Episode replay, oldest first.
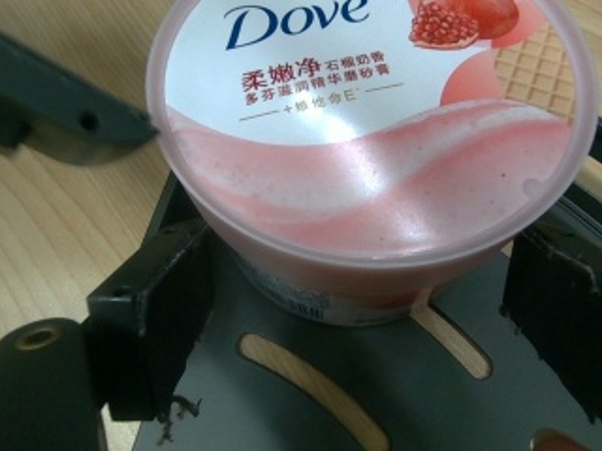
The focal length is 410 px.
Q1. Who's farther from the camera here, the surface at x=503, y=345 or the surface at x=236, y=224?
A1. the surface at x=503, y=345

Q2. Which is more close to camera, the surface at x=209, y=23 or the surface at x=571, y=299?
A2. the surface at x=571, y=299

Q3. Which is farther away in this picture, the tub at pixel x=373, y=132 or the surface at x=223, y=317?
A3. the surface at x=223, y=317

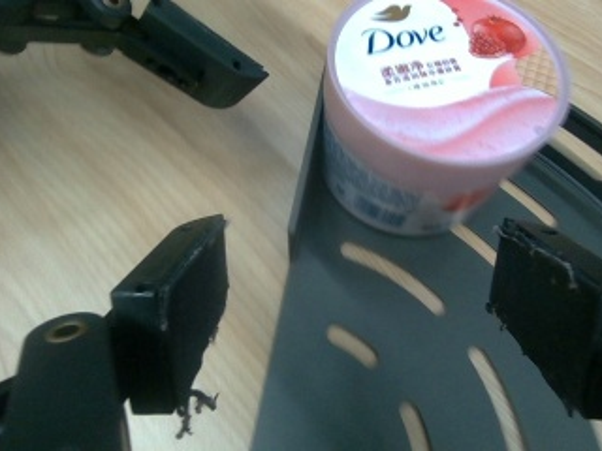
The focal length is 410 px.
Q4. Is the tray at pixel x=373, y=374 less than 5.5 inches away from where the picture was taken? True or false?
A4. false

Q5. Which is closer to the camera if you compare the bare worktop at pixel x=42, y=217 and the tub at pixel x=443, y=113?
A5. the tub

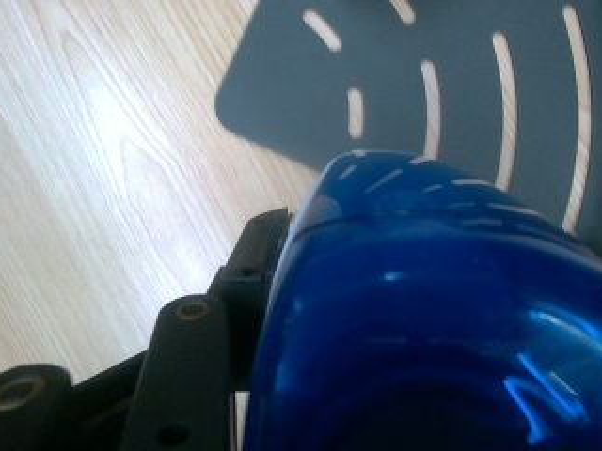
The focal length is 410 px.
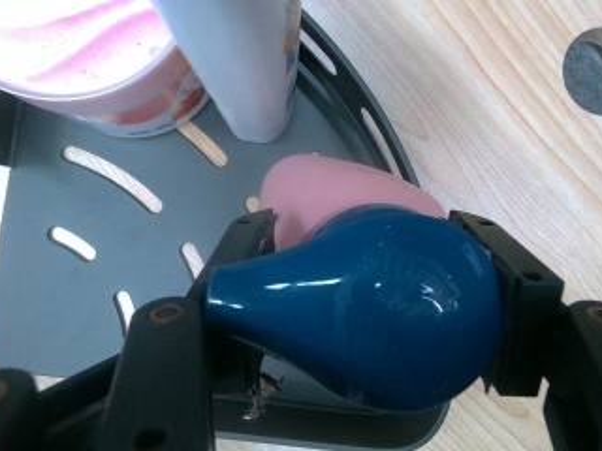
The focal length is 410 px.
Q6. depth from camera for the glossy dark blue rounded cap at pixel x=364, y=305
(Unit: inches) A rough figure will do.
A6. around 3 inches

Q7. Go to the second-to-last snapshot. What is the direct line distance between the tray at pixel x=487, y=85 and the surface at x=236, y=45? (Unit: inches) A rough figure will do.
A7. around 5 inches

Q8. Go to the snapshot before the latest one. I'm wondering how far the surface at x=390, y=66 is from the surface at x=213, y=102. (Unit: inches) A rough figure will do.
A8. around 4 inches

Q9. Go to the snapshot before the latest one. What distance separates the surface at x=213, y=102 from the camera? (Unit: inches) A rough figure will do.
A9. around 8 inches

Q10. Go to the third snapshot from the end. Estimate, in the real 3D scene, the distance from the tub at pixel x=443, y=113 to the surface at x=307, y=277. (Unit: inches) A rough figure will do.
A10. around 4 inches

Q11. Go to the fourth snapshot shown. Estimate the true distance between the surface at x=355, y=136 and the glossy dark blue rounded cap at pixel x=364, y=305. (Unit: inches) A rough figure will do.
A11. around 6 inches

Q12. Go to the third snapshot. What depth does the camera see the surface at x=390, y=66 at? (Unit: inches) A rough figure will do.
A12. around 8 inches

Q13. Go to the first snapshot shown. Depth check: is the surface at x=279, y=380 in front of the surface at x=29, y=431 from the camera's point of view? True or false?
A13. false

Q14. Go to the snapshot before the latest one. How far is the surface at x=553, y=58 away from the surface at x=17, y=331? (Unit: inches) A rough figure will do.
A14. around 12 inches

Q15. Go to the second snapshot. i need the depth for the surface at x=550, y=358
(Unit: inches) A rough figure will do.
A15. around 3 inches

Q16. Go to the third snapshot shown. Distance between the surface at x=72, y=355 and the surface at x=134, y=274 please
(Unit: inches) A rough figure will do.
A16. around 2 inches

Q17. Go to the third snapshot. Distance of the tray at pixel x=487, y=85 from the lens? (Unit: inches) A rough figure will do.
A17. around 8 inches

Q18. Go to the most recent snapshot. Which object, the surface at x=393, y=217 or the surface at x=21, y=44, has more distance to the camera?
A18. the surface at x=21, y=44

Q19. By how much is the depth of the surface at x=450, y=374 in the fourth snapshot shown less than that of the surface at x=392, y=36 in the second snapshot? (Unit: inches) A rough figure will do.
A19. 4 inches

